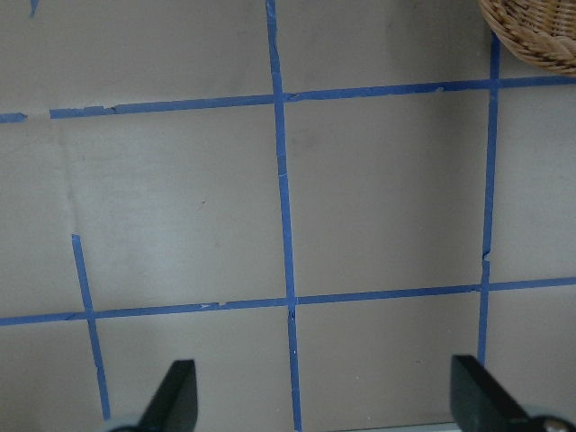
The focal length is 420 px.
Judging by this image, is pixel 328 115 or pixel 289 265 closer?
pixel 328 115

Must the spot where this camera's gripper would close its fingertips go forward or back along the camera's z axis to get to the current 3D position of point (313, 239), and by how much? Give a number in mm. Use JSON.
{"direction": "forward", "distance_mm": 334}

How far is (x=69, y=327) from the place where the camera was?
514 mm

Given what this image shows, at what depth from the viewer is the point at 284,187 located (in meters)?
0.48

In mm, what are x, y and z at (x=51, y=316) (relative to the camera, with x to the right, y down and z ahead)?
(-290, 122, 509)

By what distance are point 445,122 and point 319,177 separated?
0.500 ft

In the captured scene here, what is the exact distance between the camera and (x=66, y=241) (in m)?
0.49

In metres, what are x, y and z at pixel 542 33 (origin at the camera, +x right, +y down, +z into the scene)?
(0.260, -0.188, 0.428)

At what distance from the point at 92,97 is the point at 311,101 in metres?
0.24

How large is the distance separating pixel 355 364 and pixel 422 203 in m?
0.22

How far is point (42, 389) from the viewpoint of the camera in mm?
534

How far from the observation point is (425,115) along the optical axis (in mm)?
464

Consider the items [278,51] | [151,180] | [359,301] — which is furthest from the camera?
[359,301]

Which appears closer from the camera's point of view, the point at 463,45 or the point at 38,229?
the point at 463,45

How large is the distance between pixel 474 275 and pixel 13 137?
0.56 meters

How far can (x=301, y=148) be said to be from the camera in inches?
18.47

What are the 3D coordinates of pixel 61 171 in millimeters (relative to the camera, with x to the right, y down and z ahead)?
(-256, -50, 469)

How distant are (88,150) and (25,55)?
11.5 centimetres

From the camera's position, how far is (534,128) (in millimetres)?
470

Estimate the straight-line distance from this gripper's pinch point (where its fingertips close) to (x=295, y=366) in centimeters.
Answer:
39.7

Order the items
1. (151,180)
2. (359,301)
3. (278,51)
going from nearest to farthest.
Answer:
(278,51) → (151,180) → (359,301)

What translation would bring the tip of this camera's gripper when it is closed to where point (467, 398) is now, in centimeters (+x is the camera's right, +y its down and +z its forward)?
(4.4, 0.0, -2.9)

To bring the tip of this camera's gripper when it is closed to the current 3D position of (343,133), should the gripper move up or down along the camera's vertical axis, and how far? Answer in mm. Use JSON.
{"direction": "up", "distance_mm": 149}

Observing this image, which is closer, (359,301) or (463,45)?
(463,45)

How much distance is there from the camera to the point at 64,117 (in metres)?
0.46

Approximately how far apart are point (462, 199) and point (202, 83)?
0.32 meters

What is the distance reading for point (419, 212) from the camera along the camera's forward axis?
490 millimetres
